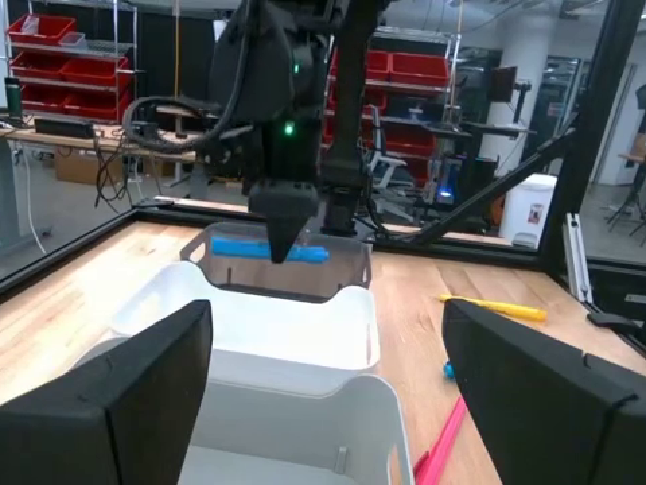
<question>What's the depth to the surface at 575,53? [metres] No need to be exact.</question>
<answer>Roughly 4.6 m.</answer>
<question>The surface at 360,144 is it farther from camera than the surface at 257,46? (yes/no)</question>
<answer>Yes.</answer>
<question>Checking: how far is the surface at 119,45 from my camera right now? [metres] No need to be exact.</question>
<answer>Roughly 4.4 m.</answer>
